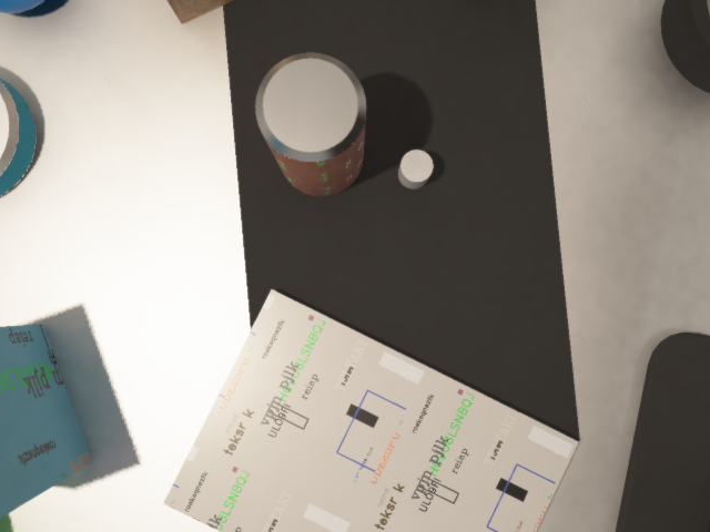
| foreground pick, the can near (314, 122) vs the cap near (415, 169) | the can |
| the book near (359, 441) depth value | 0.504 m |
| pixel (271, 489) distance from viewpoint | 0.502 m |
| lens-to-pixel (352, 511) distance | 0.502 m |
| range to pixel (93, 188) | 0.523 m |
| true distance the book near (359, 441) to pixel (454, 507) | 0.070 m |
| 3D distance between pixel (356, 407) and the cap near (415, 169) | 0.150 m |
